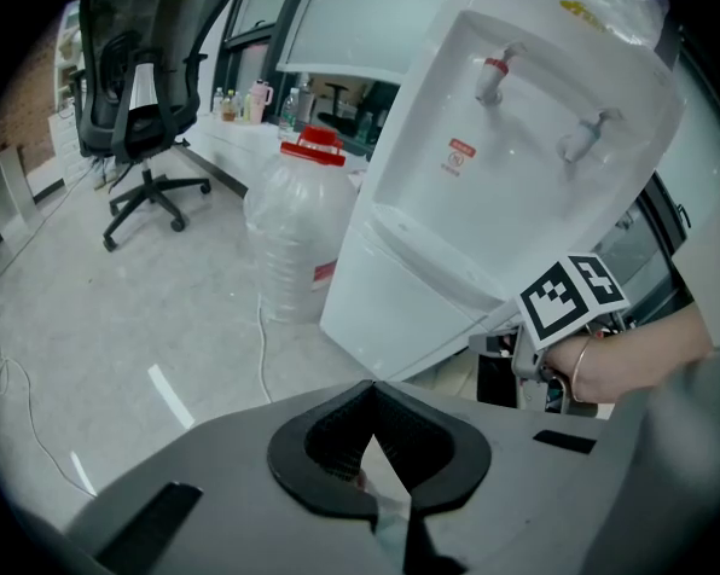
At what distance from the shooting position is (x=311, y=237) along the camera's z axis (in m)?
0.35

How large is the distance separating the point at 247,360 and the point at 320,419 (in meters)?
0.52

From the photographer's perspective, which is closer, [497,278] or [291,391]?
[497,278]

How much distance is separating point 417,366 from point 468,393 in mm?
161

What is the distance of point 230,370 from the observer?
421 mm

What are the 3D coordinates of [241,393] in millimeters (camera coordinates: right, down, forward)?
(-317, 278, 395)

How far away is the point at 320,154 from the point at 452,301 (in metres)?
0.31

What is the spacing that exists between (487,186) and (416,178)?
96 mm

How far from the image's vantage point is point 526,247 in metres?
0.18

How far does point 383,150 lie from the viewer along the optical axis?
209 millimetres

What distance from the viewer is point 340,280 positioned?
393mm

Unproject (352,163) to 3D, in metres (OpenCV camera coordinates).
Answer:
(-0.034, -0.491, 0.646)

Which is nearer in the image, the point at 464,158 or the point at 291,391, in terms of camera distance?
the point at 464,158

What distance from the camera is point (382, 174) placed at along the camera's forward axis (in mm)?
229

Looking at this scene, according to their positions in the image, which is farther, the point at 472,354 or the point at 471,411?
the point at 472,354

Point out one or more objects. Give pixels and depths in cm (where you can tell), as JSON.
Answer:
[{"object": "office chair", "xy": [139, 104]}, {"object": "red cap", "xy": [312, 151], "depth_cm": 24.5}]

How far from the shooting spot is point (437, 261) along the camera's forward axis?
22.1 cm

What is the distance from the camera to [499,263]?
0.21m
